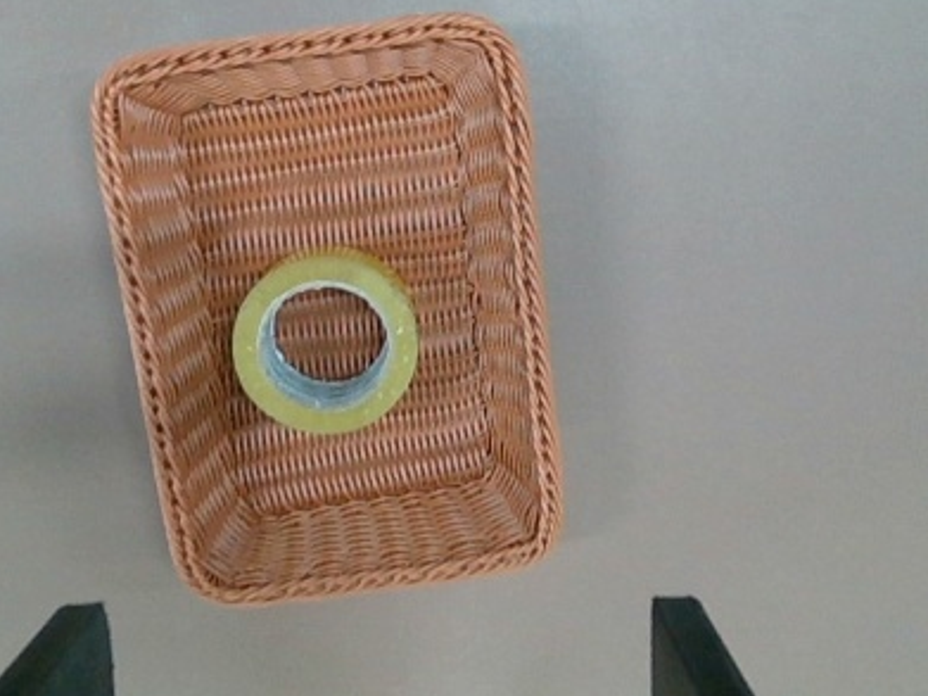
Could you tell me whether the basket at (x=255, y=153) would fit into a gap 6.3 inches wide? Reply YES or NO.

NO.

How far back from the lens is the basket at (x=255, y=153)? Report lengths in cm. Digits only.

57.1

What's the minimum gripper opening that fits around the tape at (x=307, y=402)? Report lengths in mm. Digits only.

110

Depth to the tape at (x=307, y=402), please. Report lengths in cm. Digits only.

56.7

